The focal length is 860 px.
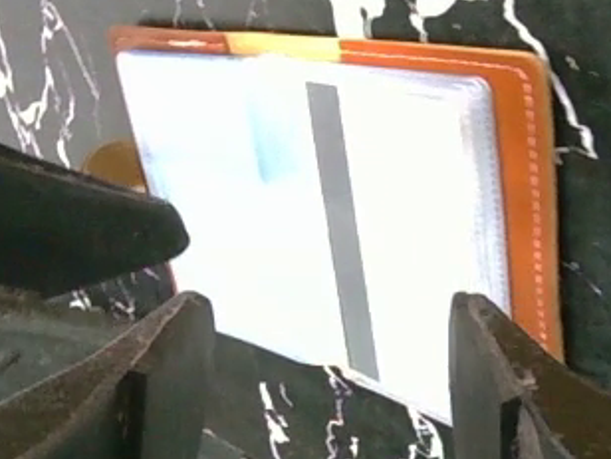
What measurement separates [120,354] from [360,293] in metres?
0.125

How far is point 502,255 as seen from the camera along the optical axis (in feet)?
0.633

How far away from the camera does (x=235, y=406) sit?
0.335 meters

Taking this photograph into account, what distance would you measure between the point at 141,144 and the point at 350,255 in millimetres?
94

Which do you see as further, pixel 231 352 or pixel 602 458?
pixel 231 352

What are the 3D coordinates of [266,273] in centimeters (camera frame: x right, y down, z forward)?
(-1.1, 1.3, 26.3)

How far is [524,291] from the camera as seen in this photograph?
0.640 ft

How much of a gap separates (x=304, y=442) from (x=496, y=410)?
22.0 centimetres

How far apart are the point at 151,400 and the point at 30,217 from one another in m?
0.122

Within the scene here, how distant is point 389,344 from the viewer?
23.2 centimetres

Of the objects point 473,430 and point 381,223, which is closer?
point 473,430

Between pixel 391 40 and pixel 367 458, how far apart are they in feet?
0.474

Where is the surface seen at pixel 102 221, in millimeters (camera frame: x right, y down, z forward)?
(-51, -2, 221)

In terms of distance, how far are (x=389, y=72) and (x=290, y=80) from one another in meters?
0.032

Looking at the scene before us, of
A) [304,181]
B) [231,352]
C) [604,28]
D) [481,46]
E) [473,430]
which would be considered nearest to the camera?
[473,430]

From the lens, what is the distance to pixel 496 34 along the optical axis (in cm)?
17.9

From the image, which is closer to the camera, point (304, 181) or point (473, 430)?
point (473, 430)

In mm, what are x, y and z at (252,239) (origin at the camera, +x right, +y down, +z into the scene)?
(-15, 3, 260)

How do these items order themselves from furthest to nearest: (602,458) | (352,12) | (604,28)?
(352,12)
(604,28)
(602,458)

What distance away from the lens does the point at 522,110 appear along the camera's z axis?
175mm

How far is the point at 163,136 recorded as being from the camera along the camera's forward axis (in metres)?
0.274

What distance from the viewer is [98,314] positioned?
0.184m

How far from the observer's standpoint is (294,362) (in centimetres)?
29.0
